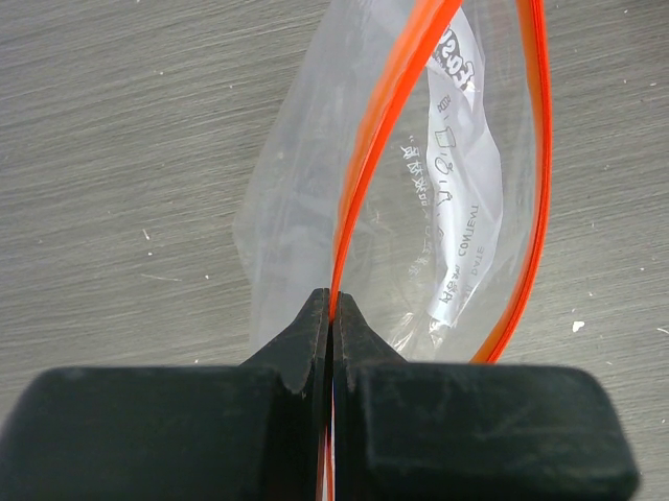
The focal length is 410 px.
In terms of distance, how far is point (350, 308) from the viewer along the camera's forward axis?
12.3 cm

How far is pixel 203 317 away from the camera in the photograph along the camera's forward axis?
35.2 centimetres

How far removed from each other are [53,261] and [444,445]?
1.390 feet

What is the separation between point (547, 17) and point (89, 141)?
40.9 centimetres

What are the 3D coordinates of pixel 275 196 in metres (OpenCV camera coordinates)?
(-0.050, -0.047, 0.349)

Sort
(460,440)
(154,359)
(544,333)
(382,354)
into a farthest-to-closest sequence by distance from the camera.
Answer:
(154,359)
(544,333)
(382,354)
(460,440)

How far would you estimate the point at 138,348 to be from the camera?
0.356 metres

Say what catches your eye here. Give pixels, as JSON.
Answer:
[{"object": "clear crinkly zip-top bag", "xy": [459, 209]}]

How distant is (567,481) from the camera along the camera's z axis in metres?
0.029

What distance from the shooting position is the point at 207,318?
0.351 meters

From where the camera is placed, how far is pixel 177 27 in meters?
0.362

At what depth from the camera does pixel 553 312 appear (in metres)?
0.328

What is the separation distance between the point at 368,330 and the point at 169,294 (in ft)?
0.965

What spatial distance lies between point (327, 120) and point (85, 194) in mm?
226

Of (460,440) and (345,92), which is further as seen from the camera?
(345,92)

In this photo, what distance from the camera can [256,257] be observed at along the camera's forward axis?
0.350 metres

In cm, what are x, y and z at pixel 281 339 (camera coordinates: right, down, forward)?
(-1.2, 2.1, 9.6)

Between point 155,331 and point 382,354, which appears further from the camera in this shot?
point 155,331
